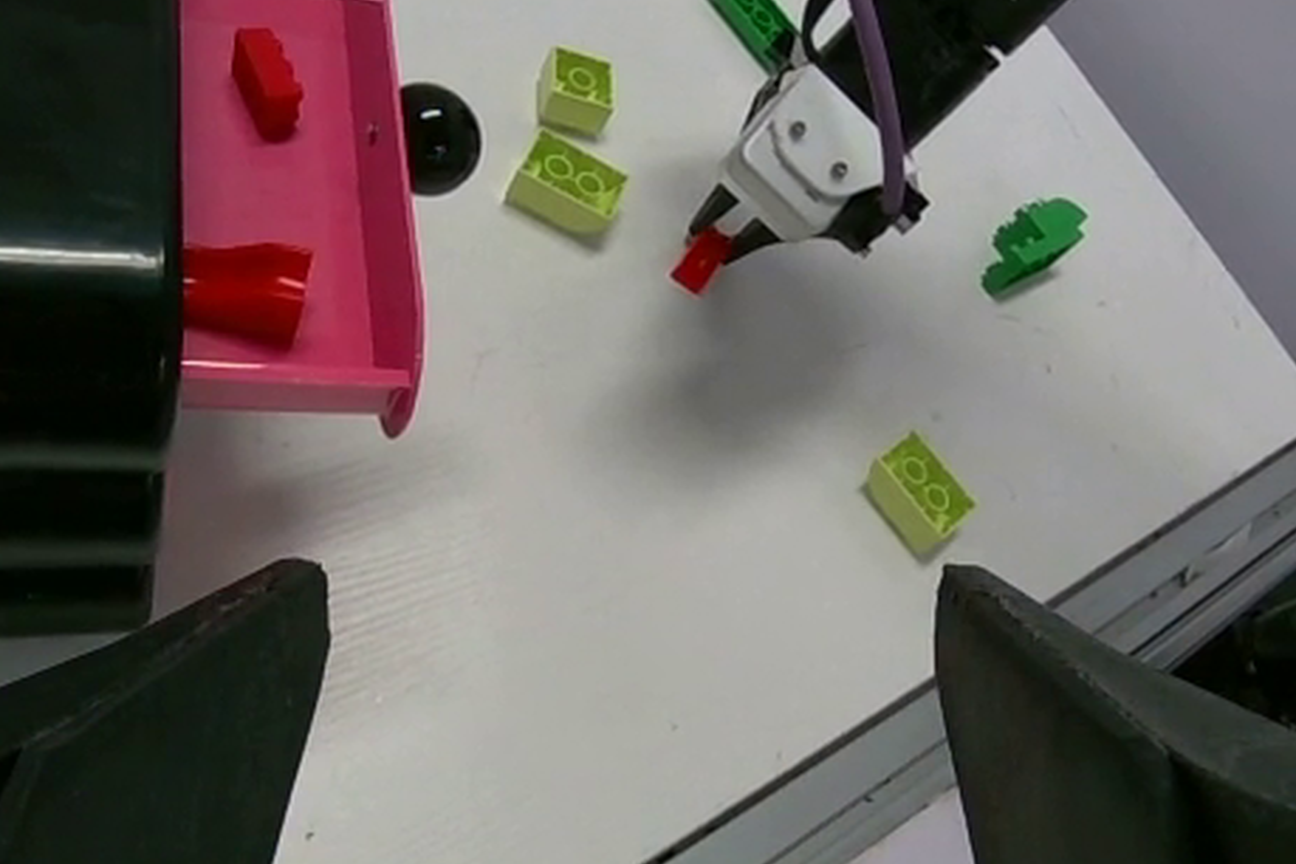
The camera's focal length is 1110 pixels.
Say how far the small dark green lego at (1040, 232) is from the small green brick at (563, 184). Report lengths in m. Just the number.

0.288

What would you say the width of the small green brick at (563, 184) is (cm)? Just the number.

4.8

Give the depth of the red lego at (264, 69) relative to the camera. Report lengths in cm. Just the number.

30.1

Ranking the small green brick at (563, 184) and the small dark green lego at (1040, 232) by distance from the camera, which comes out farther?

small dark green lego

